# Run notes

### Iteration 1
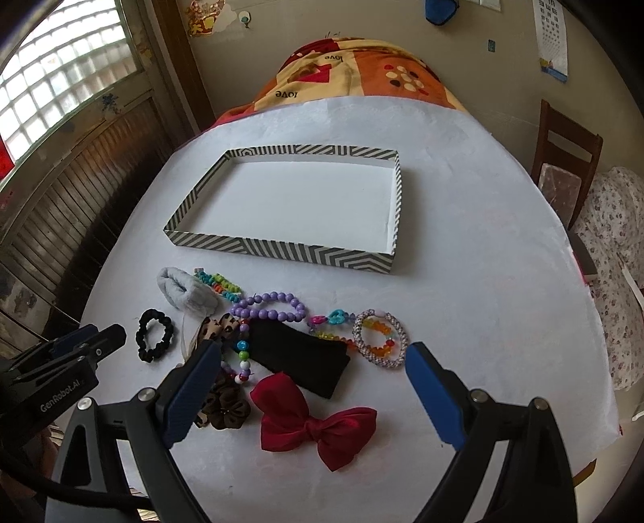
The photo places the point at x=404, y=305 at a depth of 25.2 centimeters.

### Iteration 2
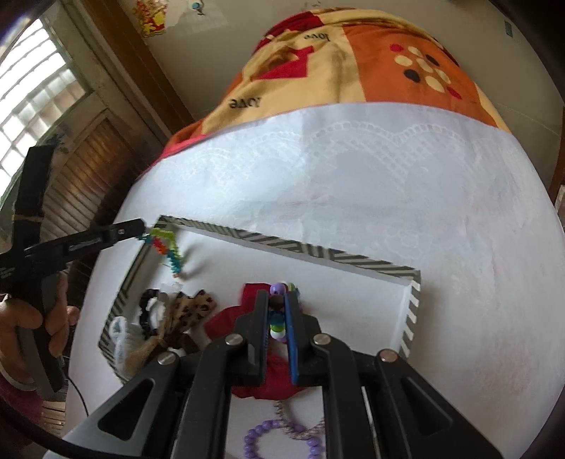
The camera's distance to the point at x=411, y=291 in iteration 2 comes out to 14.9 centimeters.
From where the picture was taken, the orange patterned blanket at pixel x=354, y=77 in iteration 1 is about 46.9 centimeters away.
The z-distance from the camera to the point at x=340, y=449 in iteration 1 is 17.1 centimeters.
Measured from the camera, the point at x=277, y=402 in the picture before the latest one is 18.7 centimeters away.
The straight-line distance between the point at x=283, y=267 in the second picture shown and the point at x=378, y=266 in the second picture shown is 9.7 centimeters.
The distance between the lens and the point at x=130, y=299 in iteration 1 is 30.8 centimeters.
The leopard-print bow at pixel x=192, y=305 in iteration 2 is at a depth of 21.4 centimeters.
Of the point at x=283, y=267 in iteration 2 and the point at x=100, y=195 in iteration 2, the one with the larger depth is the point at x=100, y=195 in iteration 2.
